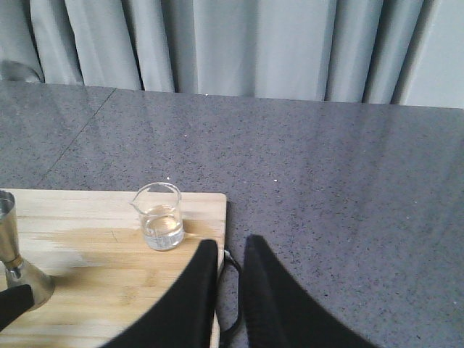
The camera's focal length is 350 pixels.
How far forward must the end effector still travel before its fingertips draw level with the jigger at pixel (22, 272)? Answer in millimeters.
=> Approximately 174 millimeters.
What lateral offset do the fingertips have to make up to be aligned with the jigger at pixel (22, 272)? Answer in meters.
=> Probably 0.191 meters to the left.
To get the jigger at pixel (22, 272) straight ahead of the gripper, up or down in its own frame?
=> It's down.
